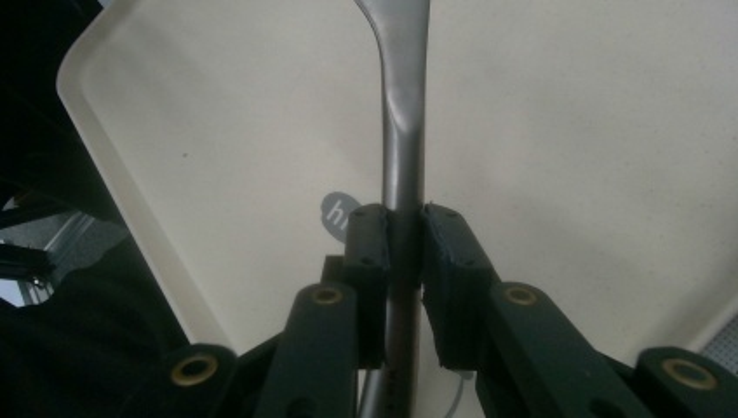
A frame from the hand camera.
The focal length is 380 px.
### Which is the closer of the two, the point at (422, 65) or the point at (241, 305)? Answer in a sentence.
Of the point at (422, 65) and the point at (241, 305), the camera is closer to the point at (422, 65).

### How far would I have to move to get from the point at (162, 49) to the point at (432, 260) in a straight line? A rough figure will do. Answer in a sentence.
A straight line from the point at (162, 49) to the point at (432, 260) would be 26 cm long.

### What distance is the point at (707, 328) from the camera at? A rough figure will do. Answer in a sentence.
The point at (707, 328) is at a depth of 11 cm.

